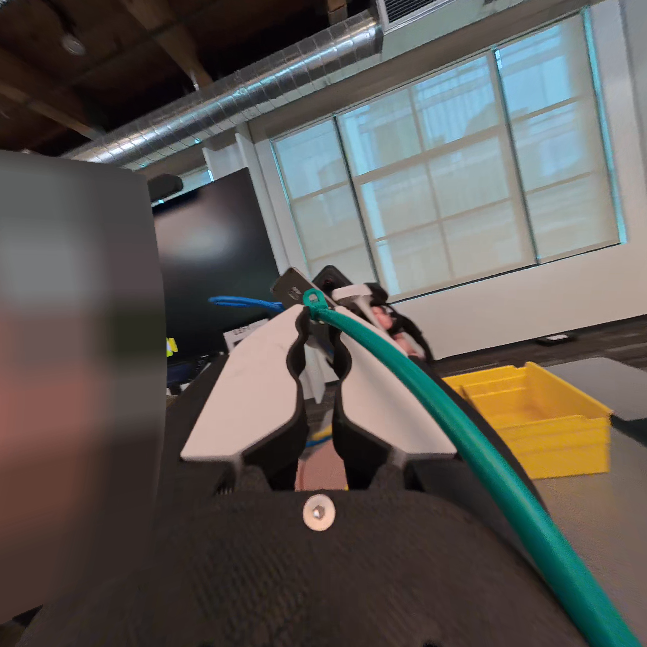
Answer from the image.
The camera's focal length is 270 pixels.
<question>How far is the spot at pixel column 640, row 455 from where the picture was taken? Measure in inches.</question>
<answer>It's about 15.9 in away.</answer>
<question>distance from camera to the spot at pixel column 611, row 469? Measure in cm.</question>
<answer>About 39.6 cm from the camera.</answer>
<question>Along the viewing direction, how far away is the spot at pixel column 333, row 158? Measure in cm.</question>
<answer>Looks like 288.1 cm.</answer>
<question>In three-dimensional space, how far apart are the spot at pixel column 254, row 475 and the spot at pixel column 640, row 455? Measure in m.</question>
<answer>It comes to 0.619 m.</answer>
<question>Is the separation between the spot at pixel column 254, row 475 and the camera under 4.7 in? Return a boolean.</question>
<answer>True</answer>
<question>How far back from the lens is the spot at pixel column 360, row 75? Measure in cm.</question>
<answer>Depth: 252.2 cm.</answer>
